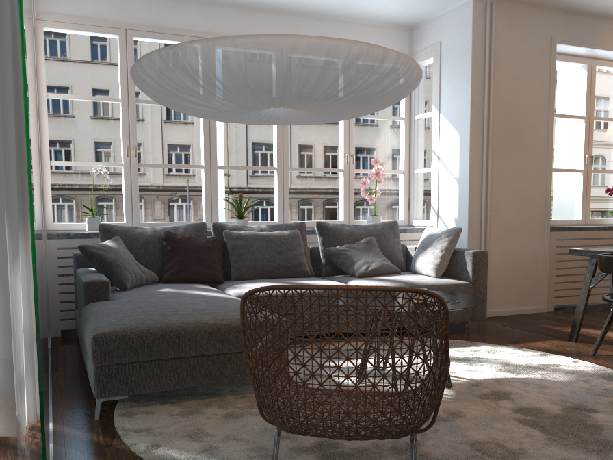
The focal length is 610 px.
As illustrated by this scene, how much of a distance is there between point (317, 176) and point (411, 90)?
171ft

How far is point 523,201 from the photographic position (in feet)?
18.5

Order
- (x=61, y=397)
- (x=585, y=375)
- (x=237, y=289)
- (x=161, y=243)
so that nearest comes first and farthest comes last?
(x=61, y=397)
(x=585, y=375)
(x=237, y=289)
(x=161, y=243)

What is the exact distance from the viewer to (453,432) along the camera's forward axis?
8.21 feet

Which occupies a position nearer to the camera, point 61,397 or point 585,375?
point 61,397

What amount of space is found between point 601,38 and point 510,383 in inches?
163

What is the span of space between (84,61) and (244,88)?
6067 cm

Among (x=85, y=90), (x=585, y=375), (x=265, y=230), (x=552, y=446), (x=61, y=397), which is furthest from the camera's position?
(x=85, y=90)

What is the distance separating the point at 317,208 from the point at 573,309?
4927cm

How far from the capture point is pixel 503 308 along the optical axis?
18.3 feet

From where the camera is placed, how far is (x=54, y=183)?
57849 mm

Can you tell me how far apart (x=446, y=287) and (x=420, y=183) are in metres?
27.9

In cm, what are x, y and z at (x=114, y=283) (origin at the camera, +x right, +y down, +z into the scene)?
(-129, 36, 405)

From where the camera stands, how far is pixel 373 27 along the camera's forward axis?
6061 millimetres

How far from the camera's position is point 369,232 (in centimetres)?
535

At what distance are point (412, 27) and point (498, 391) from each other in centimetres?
418

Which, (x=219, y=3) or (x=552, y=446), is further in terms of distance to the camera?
(x=219, y=3)

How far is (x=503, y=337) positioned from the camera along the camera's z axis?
179 inches

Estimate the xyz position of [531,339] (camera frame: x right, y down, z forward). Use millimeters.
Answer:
(1676, 819, 4466)

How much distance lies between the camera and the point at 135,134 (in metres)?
5.18

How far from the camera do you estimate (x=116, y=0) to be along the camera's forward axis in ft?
16.8

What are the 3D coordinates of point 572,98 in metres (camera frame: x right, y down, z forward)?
(9.42, -4.62, 21.93)

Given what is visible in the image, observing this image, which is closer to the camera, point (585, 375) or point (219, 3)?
point (585, 375)
